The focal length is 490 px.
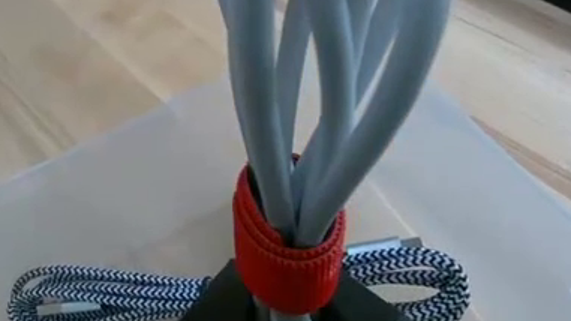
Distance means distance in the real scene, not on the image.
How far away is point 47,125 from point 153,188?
7.7cm

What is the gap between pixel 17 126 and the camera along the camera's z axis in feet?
0.81

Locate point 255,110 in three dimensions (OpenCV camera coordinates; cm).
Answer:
(-0.5, -0.7, 7.0)

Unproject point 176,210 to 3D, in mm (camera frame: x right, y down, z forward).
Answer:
(-50, 23, 215)

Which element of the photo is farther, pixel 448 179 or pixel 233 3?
pixel 448 179

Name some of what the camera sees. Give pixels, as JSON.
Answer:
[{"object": "whitish bundled cable", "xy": [324, 45]}, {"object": "black-and-white braided cable", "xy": [116, 291]}, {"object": "red band", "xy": [286, 254]}]

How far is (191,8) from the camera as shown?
11.49 inches

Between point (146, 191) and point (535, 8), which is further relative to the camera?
point (535, 8)

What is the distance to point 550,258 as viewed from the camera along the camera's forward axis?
0.649 ft

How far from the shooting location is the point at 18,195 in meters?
0.22

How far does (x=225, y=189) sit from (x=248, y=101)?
15.4 cm

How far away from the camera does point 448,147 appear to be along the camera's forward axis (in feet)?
0.75

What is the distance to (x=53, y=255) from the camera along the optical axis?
0.20 meters

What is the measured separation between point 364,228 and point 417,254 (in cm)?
5.6

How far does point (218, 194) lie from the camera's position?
0.22 m

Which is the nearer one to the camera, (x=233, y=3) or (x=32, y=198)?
(x=233, y=3)

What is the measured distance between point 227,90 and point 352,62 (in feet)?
0.62

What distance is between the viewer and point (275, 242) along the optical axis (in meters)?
0.08
